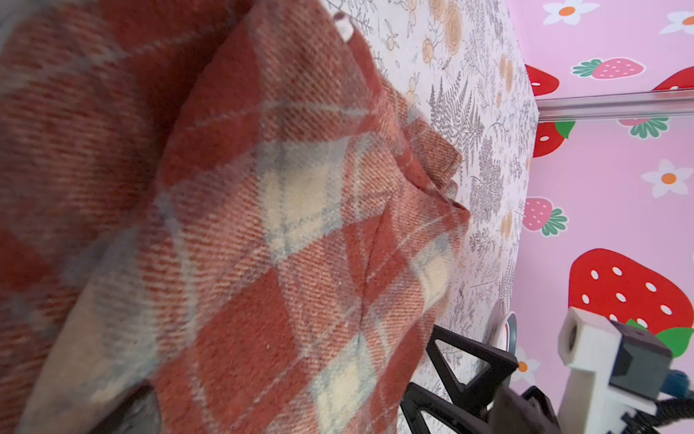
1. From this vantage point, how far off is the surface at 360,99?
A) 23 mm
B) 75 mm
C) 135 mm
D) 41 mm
C
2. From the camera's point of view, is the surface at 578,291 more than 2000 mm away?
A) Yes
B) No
B
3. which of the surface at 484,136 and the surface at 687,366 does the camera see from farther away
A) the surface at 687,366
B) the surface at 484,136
A
